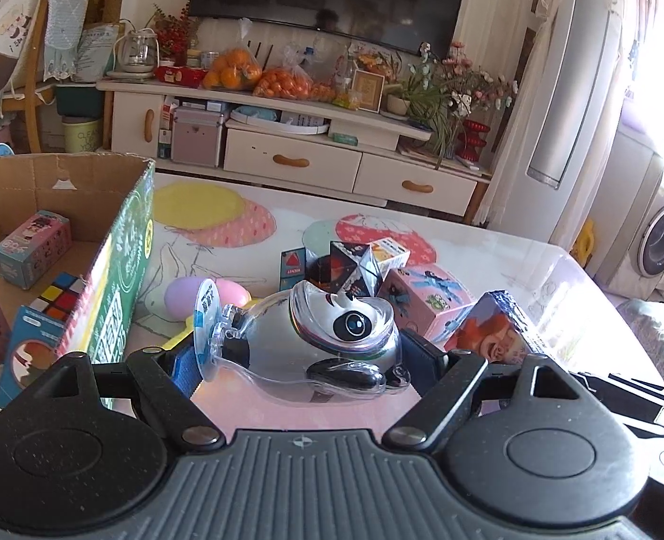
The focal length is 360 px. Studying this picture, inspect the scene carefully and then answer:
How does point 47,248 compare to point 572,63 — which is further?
point 572,63

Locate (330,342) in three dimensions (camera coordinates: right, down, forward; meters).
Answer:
(0.000, 0.024, 0.115)

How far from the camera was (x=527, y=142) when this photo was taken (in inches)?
48.76

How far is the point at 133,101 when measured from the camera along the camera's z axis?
1107mm

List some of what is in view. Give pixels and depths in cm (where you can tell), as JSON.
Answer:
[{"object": "table", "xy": [516, 260], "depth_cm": 51.4}, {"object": "colour-cube puzzle", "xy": [60, 295], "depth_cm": 18.4}, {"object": "dark folded-geometry puzzle", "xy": [350, 269], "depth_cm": 28.8}, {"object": "pink figure box", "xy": [34, 248], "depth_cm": 22.3}, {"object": "clear plastic shell", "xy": [321, 341]}, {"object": "cardboard box", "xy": [127, 250], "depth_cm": 21.7}]

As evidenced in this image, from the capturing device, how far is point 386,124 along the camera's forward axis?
123.5 cm

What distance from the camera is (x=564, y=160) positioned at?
1.19 m

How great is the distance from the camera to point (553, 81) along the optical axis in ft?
3.52

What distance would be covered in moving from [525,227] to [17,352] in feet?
5.36

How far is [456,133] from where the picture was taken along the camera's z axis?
1.41 m

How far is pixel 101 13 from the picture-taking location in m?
1.08

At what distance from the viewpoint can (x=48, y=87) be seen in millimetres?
983

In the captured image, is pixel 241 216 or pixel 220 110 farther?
pixel 220 110

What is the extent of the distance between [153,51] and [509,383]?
1556 mm

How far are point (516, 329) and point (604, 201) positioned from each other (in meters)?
2.02

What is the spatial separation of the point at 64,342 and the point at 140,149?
1391 millimetres

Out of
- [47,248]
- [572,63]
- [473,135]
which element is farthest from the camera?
[473,135]

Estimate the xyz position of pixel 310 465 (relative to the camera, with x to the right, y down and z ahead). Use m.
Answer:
(-0.003, 0.035, 0.055)
